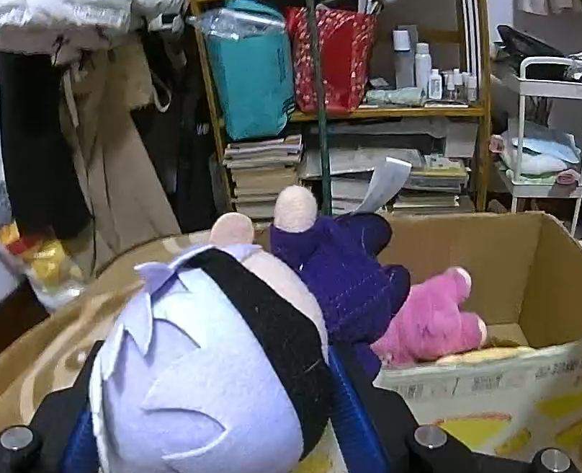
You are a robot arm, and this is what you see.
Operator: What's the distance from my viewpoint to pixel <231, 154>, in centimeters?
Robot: 109.7 centimeters.
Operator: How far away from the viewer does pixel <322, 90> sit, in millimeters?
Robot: 960 millimeters.
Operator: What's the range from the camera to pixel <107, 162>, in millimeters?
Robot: 1035 millimeters.
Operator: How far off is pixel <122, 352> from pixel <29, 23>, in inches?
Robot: 29.1 inches.
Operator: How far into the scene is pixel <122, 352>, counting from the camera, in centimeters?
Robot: 8.8 centimeters.
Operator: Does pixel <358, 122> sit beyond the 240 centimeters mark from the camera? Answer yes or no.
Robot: No.
